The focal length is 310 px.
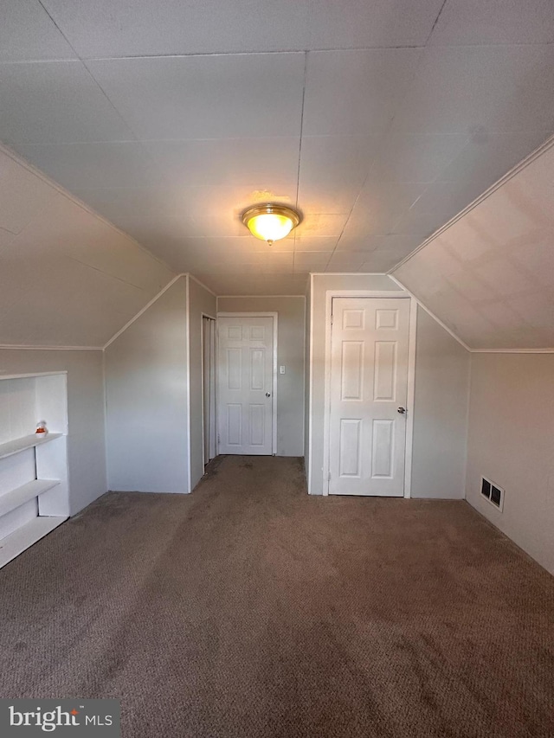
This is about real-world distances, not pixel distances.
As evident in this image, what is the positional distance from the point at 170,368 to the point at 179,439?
2.48ft

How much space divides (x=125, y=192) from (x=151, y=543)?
8.02 ft

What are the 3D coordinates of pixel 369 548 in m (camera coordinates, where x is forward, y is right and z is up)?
(2.42, 0.72, -1.40)

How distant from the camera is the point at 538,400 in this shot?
2295mm

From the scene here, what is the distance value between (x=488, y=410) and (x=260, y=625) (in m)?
2.54

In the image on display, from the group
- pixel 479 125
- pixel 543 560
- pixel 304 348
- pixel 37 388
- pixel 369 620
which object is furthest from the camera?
pixel 304 348

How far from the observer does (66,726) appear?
1.24 m

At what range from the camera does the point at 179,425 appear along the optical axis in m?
3.23

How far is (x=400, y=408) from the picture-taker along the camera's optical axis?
10.4 ft

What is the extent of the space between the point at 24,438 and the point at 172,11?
3.01 m

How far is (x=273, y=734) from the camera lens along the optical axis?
47.7 inches

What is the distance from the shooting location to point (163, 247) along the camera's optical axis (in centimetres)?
237

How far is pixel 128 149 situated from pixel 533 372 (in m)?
2.92

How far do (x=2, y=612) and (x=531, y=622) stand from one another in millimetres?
2991

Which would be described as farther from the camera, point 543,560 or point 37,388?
point 37,388

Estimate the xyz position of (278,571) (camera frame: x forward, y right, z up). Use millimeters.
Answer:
(2139, 9, -1397)

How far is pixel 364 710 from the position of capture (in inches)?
51.0

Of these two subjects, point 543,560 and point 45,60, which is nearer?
point 45,60

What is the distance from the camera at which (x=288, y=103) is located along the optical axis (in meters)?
1.03

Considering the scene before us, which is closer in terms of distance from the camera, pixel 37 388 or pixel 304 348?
pixel 37 388

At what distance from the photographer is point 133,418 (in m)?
3.28

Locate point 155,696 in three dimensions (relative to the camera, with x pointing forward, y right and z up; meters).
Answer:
(1.33, -0.52, -1.41)

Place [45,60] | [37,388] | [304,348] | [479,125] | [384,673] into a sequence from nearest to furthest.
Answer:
1. [45,60]
2. [479,125]
3. [384,673]
4. [37,388]
5. [304,348]
